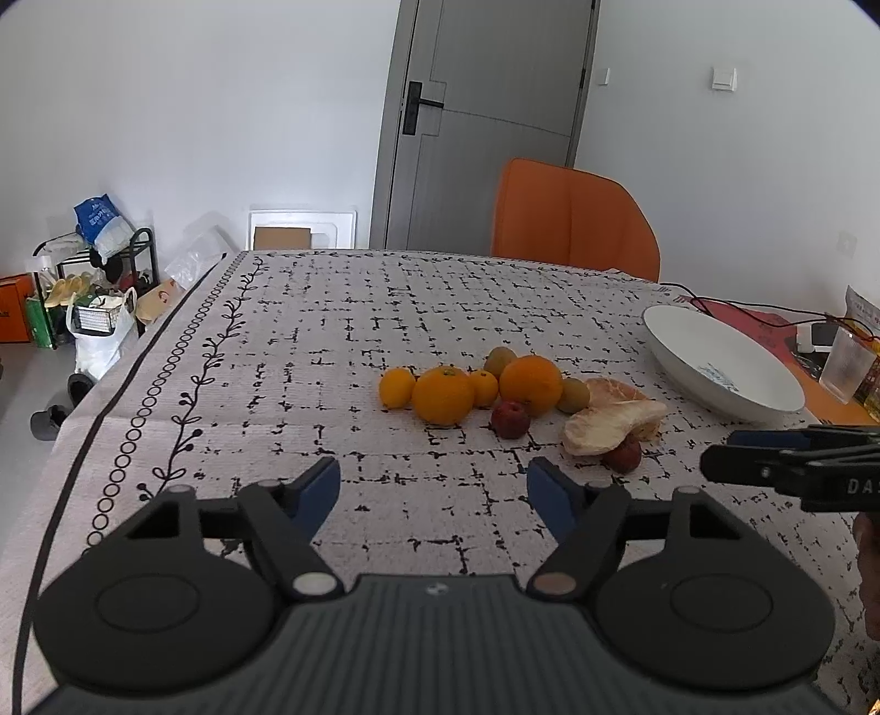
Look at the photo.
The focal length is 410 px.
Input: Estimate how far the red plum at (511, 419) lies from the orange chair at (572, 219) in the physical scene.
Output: 77.0 cm
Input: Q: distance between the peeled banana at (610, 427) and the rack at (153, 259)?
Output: 192.1 cm
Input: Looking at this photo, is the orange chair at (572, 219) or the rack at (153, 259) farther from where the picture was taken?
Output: the rack
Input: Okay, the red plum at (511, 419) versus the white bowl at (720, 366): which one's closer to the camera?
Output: the red plum
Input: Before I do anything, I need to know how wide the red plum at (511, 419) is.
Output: 2.5 cm
